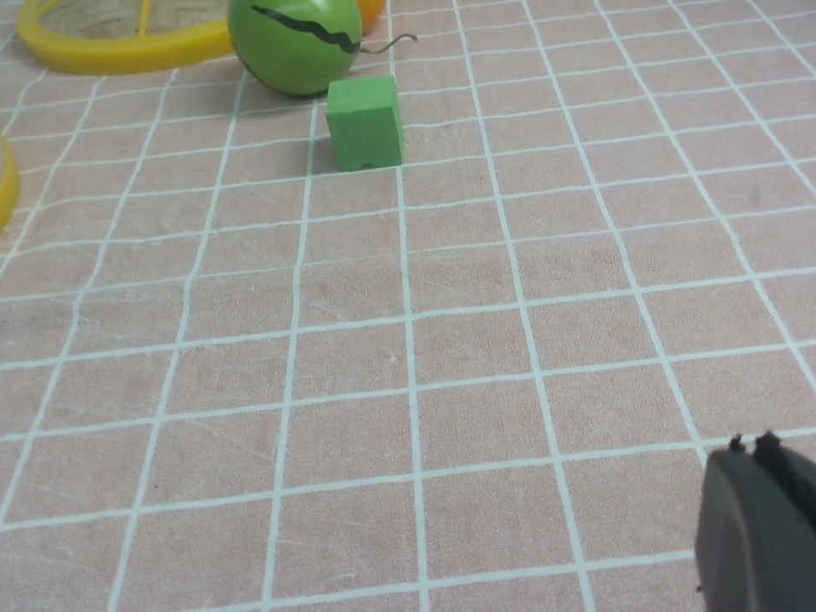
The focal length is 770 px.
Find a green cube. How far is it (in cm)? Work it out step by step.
Position in the image: (365, 121)
Edges: (358, 79), (369, 167)
Size in pixels = sqrt((369 - 358)**2 + (167 - 79)**2) = 89 px
Actual size ~ 4.6 cm
Depth = focal length * actual size / size in pixels = 770 * 4.6 / 89 = 39.8 cm
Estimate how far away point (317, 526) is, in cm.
25.6
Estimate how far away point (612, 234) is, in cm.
35.3
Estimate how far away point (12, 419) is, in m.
0.30
